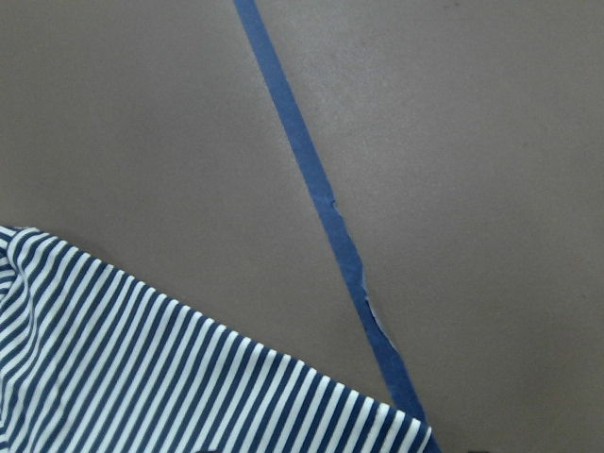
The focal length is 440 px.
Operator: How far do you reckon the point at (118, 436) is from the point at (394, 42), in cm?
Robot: 21.8 centimeters
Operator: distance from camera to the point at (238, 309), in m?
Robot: 0.194 meters
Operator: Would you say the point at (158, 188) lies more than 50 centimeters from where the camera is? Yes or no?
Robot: no
